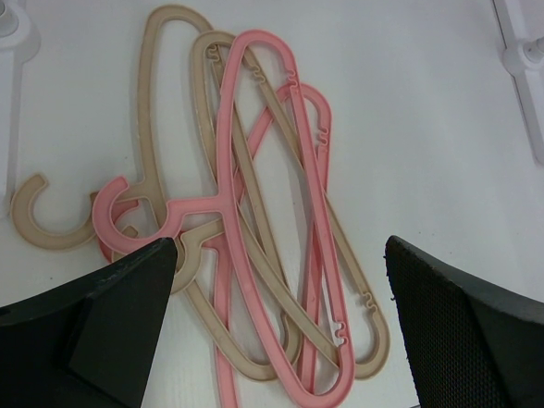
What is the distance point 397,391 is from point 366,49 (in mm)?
433

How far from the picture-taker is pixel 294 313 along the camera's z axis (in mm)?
364

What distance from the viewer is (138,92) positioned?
374 millimetres

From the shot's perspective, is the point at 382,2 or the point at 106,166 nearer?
the point at 106,166

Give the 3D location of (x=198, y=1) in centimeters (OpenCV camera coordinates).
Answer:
(-8.9, -24.5, 43.1)

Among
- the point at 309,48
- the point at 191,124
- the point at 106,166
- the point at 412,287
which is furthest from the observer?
the point at 309,48

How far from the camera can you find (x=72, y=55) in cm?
37.1

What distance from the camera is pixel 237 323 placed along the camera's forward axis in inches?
14.17

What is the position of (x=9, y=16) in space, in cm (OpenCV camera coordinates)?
(-24.1, -17.3, 32.8)

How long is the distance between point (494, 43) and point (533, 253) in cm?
34.6

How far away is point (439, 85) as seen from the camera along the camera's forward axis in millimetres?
524

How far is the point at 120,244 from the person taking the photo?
0.32 m

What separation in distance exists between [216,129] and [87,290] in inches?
12.07

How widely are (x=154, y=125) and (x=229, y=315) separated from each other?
211 millimetres

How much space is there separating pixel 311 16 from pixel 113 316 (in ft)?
1.59

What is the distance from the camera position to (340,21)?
1.616ft

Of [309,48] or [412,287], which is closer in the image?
[412,287]

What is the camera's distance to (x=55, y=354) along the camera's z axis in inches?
2.86

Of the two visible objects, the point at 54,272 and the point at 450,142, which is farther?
the point at 450,142

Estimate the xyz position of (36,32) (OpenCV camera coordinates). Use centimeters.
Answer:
(-23.5, -17.0, 35.5)

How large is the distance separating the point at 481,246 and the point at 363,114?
0.24m

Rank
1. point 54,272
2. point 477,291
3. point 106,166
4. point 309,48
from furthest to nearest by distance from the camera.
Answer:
point 309,48 → point 106,166 → point 54,272 → point 477,291

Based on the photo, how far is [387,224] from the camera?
0.44m
